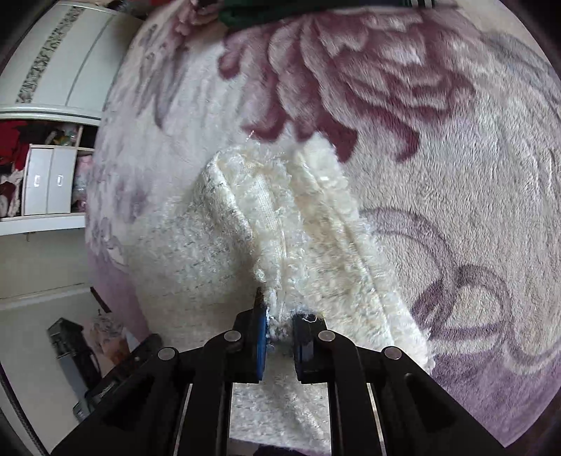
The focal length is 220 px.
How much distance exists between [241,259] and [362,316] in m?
0.077

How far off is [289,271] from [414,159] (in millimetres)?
96

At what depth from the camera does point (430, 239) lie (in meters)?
0.104

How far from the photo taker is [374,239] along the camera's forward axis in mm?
113

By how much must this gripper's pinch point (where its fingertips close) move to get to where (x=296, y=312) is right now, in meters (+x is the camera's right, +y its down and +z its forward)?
(0.009, 0.004, -0.020)

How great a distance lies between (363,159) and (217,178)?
0.089 metres

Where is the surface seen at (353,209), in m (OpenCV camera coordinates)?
(0.044, -0.014, 0.118)

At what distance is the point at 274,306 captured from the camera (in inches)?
4.28

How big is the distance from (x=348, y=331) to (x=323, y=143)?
10.9 cm

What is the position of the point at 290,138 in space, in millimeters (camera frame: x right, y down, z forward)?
(8, -60, 126)

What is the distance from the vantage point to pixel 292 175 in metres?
0.123

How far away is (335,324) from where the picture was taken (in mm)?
107

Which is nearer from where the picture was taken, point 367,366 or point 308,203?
point 367,366

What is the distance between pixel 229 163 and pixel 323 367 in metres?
0.123

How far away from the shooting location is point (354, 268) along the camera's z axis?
11.2 cm

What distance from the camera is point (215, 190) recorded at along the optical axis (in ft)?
0.427

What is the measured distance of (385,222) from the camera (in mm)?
112

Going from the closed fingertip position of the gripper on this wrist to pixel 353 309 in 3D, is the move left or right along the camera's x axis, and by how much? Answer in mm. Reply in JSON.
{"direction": "right", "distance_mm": 40}

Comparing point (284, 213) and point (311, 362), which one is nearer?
point (311, 362)

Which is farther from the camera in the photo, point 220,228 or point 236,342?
point 220,228

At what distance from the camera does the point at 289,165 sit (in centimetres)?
12.4

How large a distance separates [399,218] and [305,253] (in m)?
0.059

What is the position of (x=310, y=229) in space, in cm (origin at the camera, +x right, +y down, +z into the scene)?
(1.8, -0.3, 12.0)

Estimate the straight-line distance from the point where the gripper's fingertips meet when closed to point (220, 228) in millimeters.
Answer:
54
